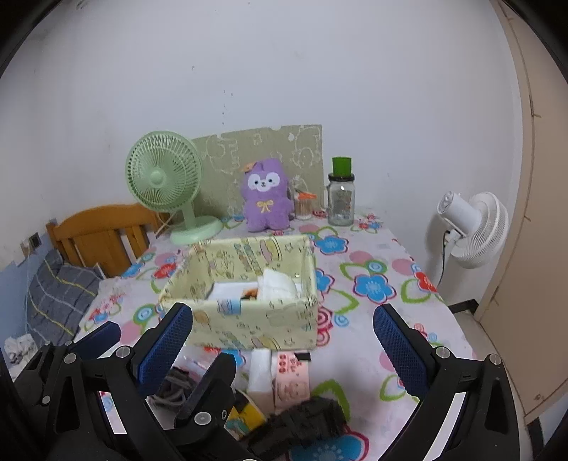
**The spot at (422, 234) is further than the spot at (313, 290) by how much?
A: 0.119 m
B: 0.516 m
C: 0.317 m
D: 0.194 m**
B

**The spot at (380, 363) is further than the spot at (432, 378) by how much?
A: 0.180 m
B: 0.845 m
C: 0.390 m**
A

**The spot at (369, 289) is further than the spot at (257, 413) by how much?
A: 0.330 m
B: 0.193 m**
B

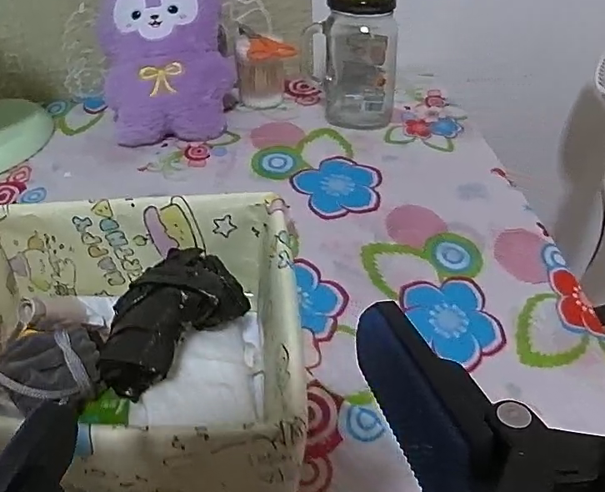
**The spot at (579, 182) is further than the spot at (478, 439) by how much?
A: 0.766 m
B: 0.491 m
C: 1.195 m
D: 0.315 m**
A

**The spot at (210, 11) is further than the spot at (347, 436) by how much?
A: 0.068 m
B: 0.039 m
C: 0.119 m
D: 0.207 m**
D

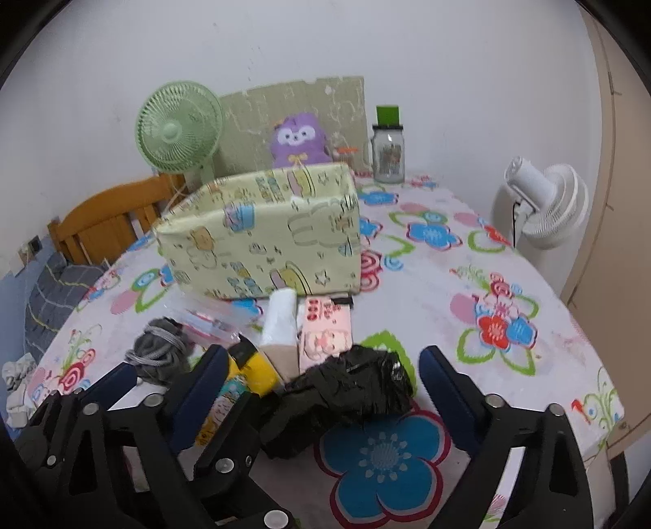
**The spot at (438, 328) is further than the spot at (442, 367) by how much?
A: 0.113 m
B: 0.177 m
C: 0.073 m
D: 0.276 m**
A

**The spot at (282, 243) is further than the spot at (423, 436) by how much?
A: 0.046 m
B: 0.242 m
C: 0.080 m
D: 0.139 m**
C

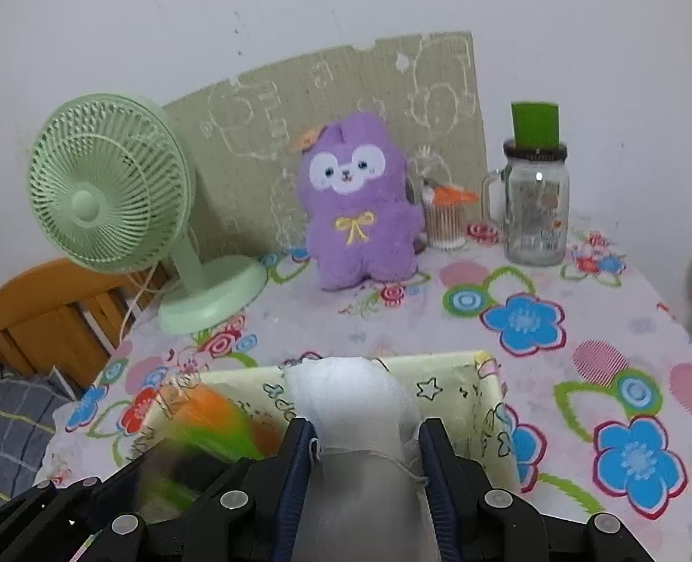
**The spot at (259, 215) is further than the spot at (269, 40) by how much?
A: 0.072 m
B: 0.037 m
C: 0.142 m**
C

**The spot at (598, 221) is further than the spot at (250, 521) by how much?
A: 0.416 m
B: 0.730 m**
A

